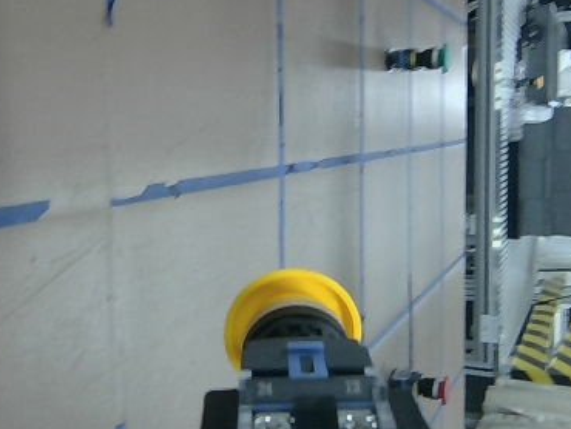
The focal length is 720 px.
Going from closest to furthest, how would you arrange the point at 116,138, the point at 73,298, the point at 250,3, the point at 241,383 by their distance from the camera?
the point at 241,383, the point at 73,298, the point at 116,138, the point at 250,3

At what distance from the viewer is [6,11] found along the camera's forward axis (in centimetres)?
34.1

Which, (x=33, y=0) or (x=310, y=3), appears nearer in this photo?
(x=33, y=0)

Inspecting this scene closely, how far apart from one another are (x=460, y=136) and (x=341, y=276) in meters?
0.758

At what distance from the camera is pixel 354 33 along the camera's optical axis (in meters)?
0.829

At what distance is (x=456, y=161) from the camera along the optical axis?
4.734ft

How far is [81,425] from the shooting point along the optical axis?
0.408 m

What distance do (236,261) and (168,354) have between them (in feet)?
0.368

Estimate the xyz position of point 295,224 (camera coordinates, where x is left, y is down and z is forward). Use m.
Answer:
(-0.009, 0.009, 0.689)

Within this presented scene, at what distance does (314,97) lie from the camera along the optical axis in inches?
28.43

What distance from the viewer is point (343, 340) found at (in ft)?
0.544

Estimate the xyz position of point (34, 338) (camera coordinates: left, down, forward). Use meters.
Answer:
(0.130, 0.064, 0.370)

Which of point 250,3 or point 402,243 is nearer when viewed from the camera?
point 250,3

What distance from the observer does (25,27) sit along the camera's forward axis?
0.353 metres

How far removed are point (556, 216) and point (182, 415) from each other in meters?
1.845

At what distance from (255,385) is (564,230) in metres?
2.144

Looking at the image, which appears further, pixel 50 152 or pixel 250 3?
pixel 250 3

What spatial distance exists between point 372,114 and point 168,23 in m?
0.476

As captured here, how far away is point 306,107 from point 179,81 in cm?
23.6

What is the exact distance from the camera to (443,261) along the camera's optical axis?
135.6cm

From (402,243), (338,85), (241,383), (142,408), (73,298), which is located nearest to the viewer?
(241,383)

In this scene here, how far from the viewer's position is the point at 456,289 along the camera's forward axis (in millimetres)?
1478

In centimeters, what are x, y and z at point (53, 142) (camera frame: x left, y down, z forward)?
(12.4, -3.8, 37.6)
